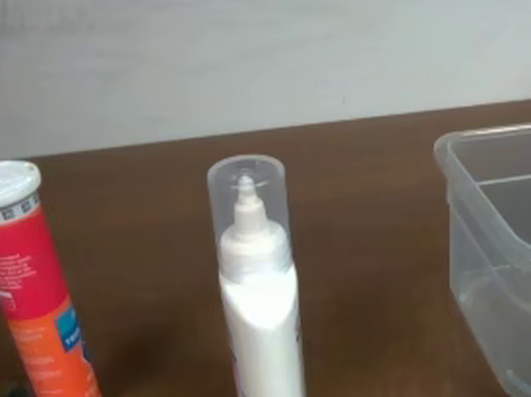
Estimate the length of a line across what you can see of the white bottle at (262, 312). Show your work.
Real size: about 2.7 cm
Opposite edges: (227, 317), (297, 309)
Size in the image = sqrt((297 - 227)^2 + (317 - 309)^2) = 70 px
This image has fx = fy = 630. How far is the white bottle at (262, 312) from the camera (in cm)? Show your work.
Distance from the camera = focal length * real size / size in the image = 630 * 2.7 / 70 = 24.3 cm
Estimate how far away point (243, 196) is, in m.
0.238
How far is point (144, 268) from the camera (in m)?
0.436
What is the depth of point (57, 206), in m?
0.517
